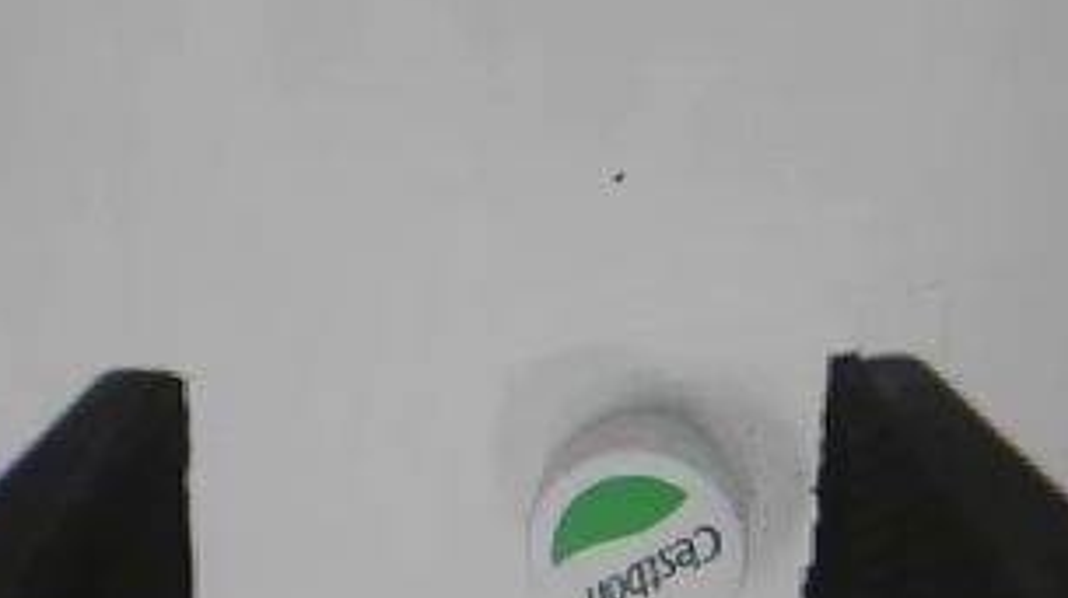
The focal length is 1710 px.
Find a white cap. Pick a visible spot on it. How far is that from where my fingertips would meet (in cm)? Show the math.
Where the fingertips would meet: at (507, 492), depth: about 12.1 cm
White cap: at (635, 526), depth: about 23.7 cm
Forward = object depth - fingertip depth = 23.7 - 12.1 = 11.6 cm
Right of the fingertips: about 1.6 cm
Down from the fingertips: about 2.9 cm
Straight-line distance = sqrt(forward^2 + right^2 + down^2) = sqrt(11.6^2 + 1.6^2 + 2.9^2) = 12.1 cm
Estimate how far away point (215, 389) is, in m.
0.260
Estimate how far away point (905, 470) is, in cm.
10.0
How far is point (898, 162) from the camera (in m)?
0.239
